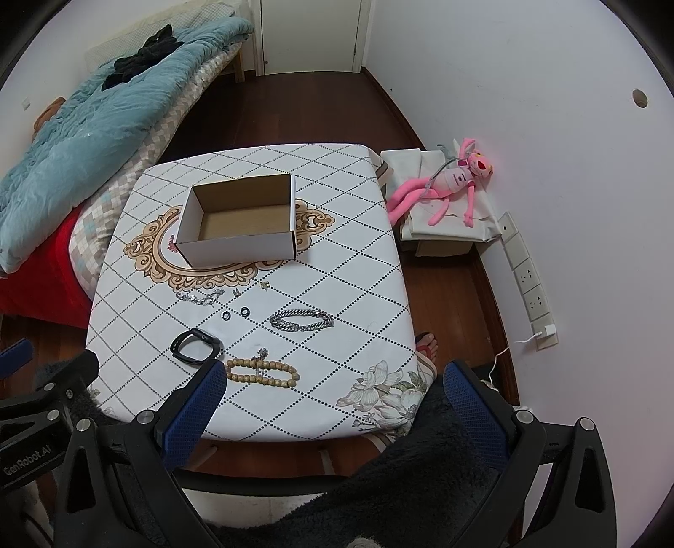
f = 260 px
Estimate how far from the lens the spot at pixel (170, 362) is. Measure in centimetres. ~31.2 centimetres.
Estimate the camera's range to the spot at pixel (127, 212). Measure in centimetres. ~41.9 centimetres.
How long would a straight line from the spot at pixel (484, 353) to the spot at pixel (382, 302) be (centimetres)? ~65.9 centimetres.
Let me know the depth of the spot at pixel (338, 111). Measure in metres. ~1.384 metres.
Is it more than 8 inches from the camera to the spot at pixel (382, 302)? Yes.
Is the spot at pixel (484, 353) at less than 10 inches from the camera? No.
